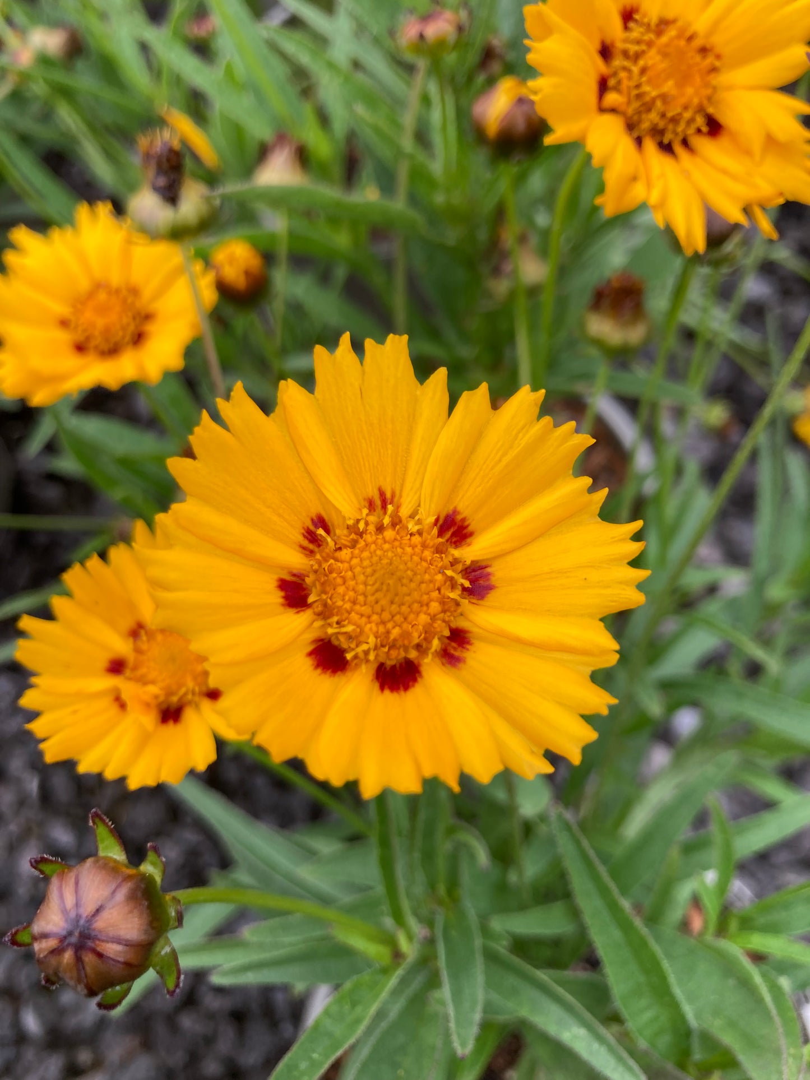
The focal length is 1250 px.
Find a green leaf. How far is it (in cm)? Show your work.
Location: (625, 951)
Endpoints: (556, 813), (679, 1060)
Apparent size = √((679 - 556)² + (1060 - 813)²) = 276 px
Physical size ≈ 3.6 cm
Depth = focal length · physical size / apparent size = 1250 · 3.6 / 276 = 16.3 cm
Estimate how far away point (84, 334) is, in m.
0.192
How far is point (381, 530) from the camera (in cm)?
15.0
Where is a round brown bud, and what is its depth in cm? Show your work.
Location: (97, 926)
Endpoints: (49, 983), (142, 874)
Apparent size = √((142 - 49)² + (983 - 874)²) = 143 px
Physical size ≈ 1.5 cm
Depth = focal length · physical size / apparent size = 1250 · 1.5 / 143 = 13.1 cm
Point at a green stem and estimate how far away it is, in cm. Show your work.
Location: (404, 197)
Endpoints: (396, 333), (417, 65)
Apparent size = √((417 - 396)² + (333 - 65)²) = 269 px
Physical size ≈ 4.4 cm
Depth = focal length · physical size / apparent size = 1250 · 4.4 / 269 = 20.4 cm
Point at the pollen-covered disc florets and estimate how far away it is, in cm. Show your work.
Location: (387, 588)
Endpoints: (311, 573), (460, 604)
Apparent size = √((460 - 311)² + (604 - 573)²) = 152 px
Physical size ≈ 1.8 cm
Depth = focal length · physical size / apparent size = 1250 · 1.8 / 152 = 14.8 cm
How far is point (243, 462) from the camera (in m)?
0.140
